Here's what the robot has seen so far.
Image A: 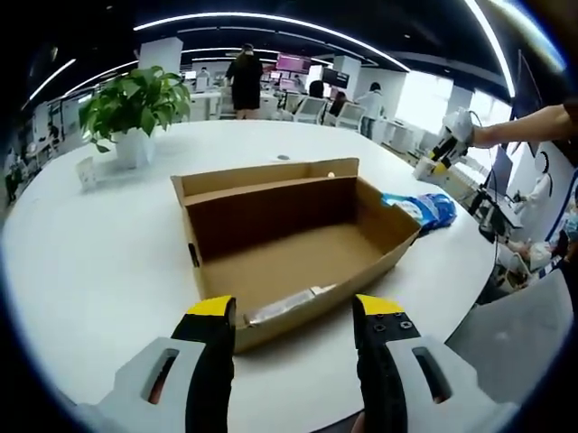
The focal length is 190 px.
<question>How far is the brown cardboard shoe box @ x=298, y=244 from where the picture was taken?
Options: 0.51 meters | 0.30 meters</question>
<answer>0.30 meters</answer>
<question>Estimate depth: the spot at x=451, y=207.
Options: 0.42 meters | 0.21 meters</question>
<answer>0.42 meters</answer>
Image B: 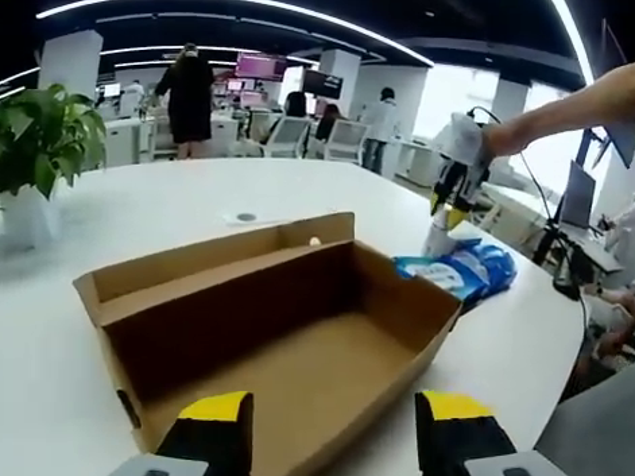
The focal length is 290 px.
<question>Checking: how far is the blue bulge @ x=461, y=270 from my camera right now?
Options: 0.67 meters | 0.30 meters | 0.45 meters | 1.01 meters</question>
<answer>0.45 meters</answer>
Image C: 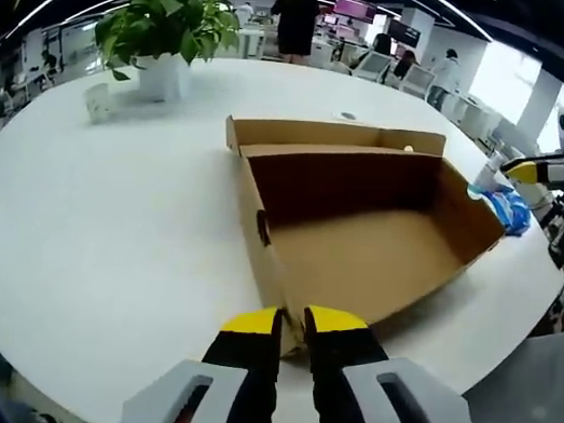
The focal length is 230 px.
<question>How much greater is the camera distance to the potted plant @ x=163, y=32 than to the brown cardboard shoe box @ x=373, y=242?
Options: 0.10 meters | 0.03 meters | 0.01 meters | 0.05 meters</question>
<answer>0.05 meters</answer>
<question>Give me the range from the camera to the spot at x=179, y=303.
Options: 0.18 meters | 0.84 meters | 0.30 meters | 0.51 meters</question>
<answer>0.18 meters</answer>
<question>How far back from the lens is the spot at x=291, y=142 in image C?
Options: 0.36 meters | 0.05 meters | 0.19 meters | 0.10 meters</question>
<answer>0.36 meters</answer>
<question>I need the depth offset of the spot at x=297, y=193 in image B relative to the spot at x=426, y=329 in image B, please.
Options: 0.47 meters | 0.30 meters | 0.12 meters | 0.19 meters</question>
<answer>0.47 meters</answer>
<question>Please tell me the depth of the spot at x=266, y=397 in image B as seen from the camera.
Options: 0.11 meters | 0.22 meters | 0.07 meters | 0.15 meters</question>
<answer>0.22 meters</answer>
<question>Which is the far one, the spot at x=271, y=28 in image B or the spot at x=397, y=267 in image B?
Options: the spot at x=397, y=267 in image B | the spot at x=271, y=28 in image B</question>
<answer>the spot at x=271, y=28 in image B</answer>
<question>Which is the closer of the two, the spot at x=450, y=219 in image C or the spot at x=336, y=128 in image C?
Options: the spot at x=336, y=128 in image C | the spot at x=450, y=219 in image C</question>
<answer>the spot at x=450, y=219 in image C</answer>
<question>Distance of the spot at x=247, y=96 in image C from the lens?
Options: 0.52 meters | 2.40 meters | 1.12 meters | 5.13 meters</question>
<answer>0.52 meters</answer>
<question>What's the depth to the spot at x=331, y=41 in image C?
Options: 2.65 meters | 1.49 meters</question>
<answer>2.65 meters</answer>
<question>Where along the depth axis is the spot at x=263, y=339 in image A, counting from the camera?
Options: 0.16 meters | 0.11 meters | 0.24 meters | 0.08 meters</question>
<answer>0.16 meters</answer>
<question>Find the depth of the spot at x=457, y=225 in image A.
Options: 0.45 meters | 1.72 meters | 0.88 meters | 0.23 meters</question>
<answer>0.45 meters</answer>
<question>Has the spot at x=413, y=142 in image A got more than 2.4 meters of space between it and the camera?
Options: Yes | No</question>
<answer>Yes</answer>
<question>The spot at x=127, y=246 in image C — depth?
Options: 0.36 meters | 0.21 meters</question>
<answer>0.21 meters</answer>
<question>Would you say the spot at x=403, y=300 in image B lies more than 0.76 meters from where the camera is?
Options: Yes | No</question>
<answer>No</answer>
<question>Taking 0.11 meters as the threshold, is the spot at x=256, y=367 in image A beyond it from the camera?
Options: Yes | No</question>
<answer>Yes</answer>
